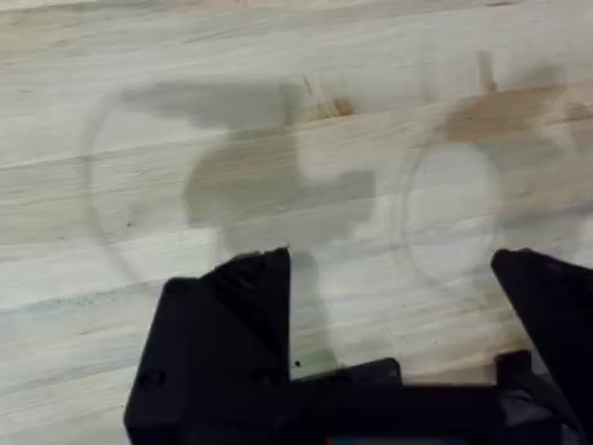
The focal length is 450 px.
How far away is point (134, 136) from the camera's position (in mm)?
446

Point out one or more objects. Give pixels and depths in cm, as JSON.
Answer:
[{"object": "bare table", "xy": [46, 161], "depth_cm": 43.6}]

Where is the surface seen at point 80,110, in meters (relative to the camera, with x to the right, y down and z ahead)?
(-0.209, -0.108, 0.434)

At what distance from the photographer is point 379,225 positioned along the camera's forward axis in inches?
20.00

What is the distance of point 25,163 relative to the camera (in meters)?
0.434

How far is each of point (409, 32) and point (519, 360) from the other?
0.413 meters

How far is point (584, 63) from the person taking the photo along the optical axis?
51.5 centimetres

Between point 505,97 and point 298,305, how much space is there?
32.9 cm

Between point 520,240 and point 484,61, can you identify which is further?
point 520,240

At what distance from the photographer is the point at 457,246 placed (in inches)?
20.85

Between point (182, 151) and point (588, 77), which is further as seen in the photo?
point (588, 77)

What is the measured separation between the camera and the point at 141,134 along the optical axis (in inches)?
17.60

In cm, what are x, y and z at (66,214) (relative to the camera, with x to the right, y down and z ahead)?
(-23.1, -0.8, 44.9)

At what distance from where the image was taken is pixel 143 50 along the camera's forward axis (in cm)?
43.4

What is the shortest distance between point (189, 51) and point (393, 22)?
0.211 metres

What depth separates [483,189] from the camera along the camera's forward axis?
522 millimetres

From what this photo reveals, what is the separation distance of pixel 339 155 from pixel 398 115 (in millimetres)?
77

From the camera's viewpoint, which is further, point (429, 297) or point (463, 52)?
point (429, 297)
